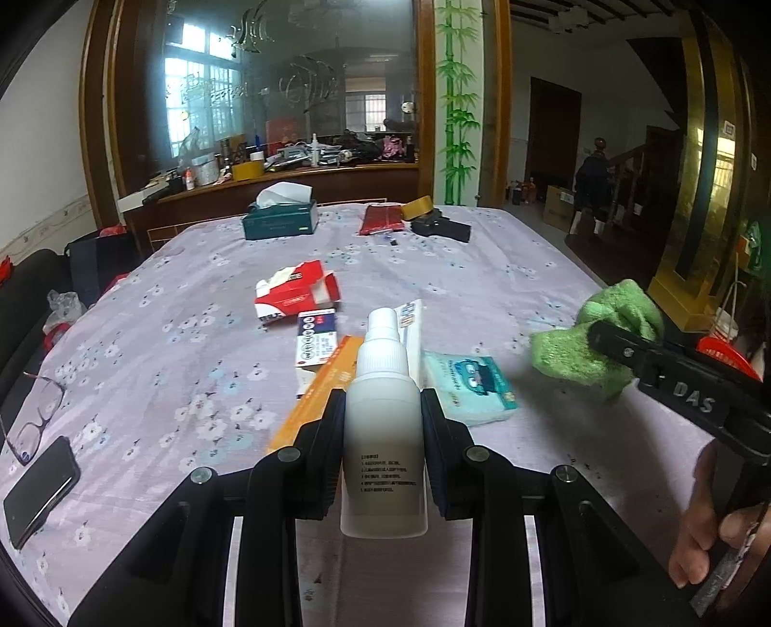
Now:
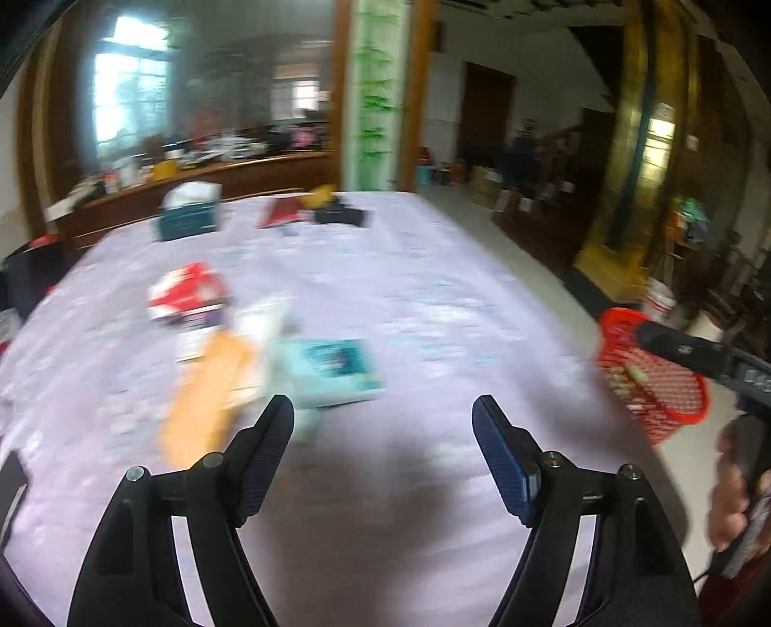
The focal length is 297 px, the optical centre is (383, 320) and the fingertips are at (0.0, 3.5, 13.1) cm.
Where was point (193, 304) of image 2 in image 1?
[301, 306]
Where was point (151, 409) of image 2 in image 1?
[249, 416]
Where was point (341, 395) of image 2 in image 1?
[490, 414]
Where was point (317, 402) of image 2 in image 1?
[470, 420]
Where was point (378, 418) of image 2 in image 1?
[528, 437]
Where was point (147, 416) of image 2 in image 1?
[245, 424]
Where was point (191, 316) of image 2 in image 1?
[300, 319]
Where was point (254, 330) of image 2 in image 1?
[401, 341]
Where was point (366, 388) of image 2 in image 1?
[512, 408]
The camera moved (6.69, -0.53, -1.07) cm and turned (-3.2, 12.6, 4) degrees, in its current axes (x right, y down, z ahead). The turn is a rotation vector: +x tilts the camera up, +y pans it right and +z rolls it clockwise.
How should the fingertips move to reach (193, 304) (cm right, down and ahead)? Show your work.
Same point in image 1: (301, 306)
Lens distortion: too large to triangulate
Estimated depth ≈ 27.0 cm
Right of the camera ≈ -20.4 cm
Down from the camera ≈ -1.7 cm
From the fingertips = (right, down, depth) - fingertips = (-20.4, -1.7, 27.0) - (0.0, 3.5, 13.1) = (-20.4, -5.2, 13.9) cm
If I closed now, would that point be between the fingertips? no
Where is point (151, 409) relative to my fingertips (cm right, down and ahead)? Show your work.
Same point in image 1: (249, 416)
Lens distortion: too large to triangulate
Estimated depth ≈ 20.4 cm
Right of the camera ≈ -21.7 cm
Down from the camera ≈ 8.2 cm
From the fingertips = (right, down, depth) - fingertips = (-21.7, 8.2, 20.4) - (0.0, 3.5, 13.1) = (-21.7, 4.7, 7.3) cm
If I closed now, would that point be between the fingertips? no
